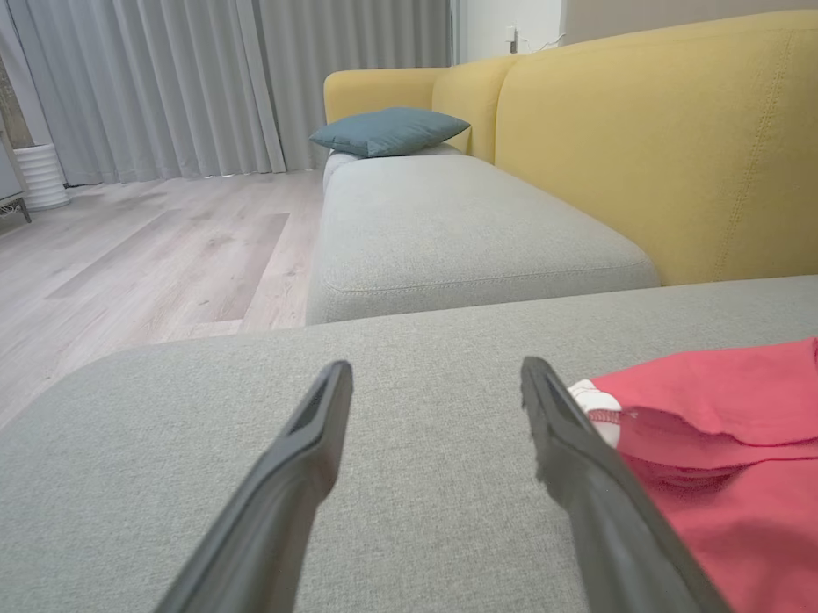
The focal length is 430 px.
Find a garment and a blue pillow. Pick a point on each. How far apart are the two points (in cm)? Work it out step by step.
Garment: pixel (807, 446), depth ≈ 19.6 cm
Blue pillow: pixel (396, 130), depth ≈ 160.9 cm
Difference across the image ≈ 88.6 cm
Depth difference = 160.9 - 19.6 = 141.3 cm
Total distance = sqrt(difference across the image^2 + depth difference^2) = sqrt(88.6^2 + 141.3^2) = 166.8 cm
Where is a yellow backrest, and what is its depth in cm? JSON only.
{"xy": [720, 133], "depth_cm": 59.5}
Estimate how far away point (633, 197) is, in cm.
79.7
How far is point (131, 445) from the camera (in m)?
0.294
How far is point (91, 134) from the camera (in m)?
3.139
